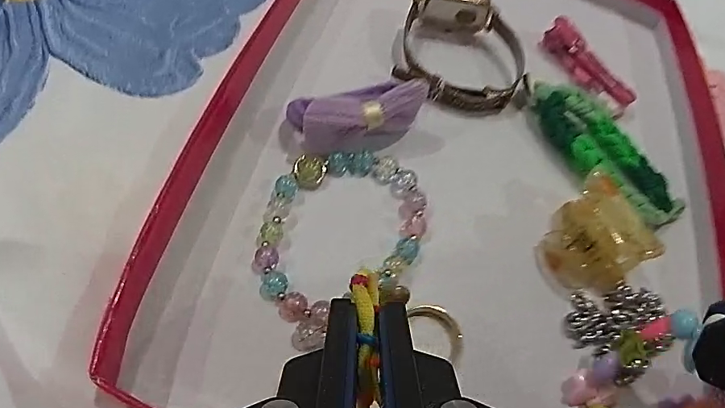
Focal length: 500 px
**If a sideways scanning beam hits the lilac bow after the pink hair clip, is it travelling toward the right or left?**
left

**Which horizontal direction in the image must a gripper holding the lilac bow go to deliver it to the pink hair clip, right or left?**
right

**Printing this photo line by line beginning at the top, would the gold wristwatch start printing later than the lilac bow?**
no

